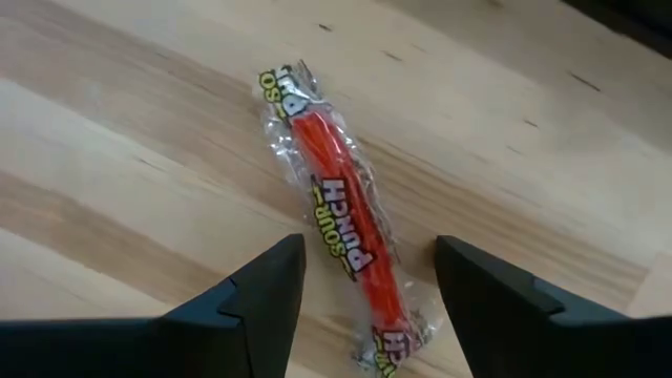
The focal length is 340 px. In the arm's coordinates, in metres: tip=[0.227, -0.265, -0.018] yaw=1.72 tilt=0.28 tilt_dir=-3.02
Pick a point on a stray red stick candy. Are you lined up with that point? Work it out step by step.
Stray red stick candy: at (347, 227)
Spot straight below the gripper: (376, 246)
Error right in the image ~ -0.010 m
Error up in the image ~ 0.010 m
Image right, in the arm's axes = (cos(yaw), sin(yaw)) = (cos(1.72), sin(1.72)) = (-0.149, 0.989)
Image up, in the arm's axes = (-sin(yaw), cos(yaw)) = (-0.989, -0.149)
Move = error right * image right + error up * image up = -0.010 * (-0.149, 0.989) + 0.010 * (-0.989, -0.149) = (-0.008, -0.011) m
Goal = tip + move = (0.227, -0.265) + (-0.008, -0.011) = (0.219, -0.276) m
Distance to move = sqrt((-0.008)**2 + (-0.011)**2) = 0.014 m
Lined up (within 0.02 m)? 0.014 < 0.02, so yes
